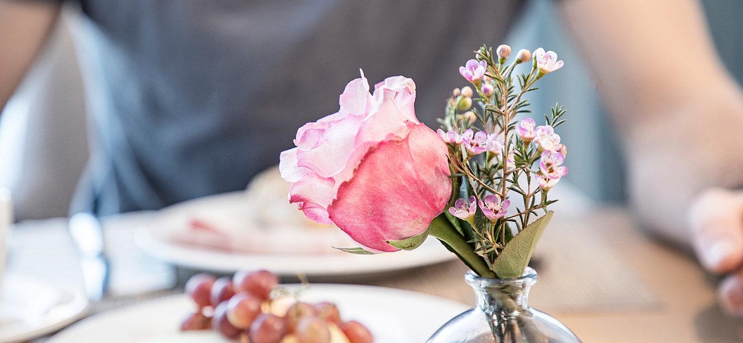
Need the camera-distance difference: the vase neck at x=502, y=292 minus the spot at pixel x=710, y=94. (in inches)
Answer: -26.3
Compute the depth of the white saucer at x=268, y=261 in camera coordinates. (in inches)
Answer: 32.0
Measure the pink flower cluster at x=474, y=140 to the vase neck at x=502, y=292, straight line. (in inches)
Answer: 2.7
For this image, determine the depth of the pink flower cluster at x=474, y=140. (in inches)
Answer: 16.4
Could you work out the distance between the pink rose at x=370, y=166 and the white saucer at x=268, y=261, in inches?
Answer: 17.2
